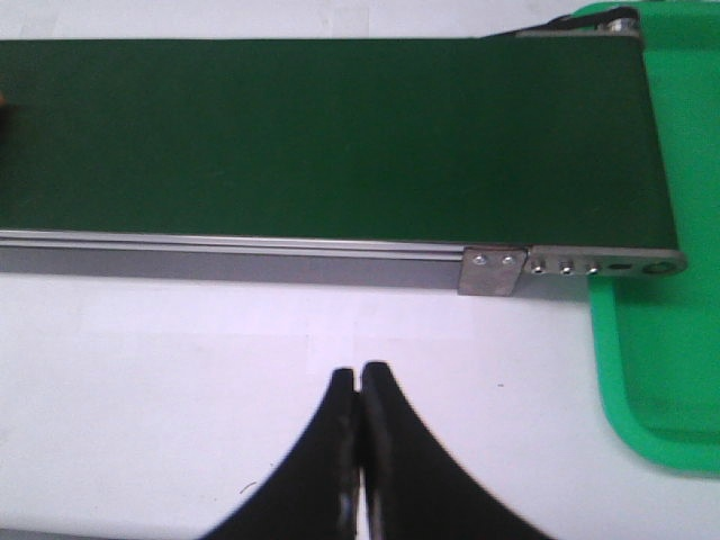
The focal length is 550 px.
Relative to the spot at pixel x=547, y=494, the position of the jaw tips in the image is higher.
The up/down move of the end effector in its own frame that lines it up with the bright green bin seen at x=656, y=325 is 0.09 m down.
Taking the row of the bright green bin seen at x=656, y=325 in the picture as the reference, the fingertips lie below it.
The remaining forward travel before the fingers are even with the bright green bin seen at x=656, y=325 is 0.21 m.
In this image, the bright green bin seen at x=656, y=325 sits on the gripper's right.
